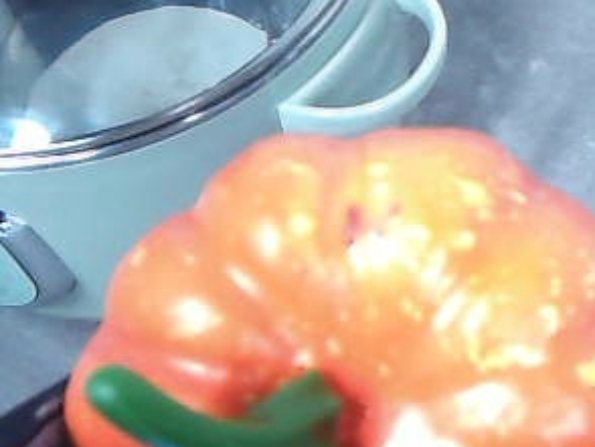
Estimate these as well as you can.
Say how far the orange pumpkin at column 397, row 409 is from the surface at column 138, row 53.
Around 39.1 cm
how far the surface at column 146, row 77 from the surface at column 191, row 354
Around 36.8 cm
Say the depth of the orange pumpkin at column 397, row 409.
Around 9.6 cm
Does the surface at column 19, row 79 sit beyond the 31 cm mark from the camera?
Yes
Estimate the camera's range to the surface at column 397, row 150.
Around 11.0 cm
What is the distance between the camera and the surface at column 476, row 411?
Around 9.2 cm
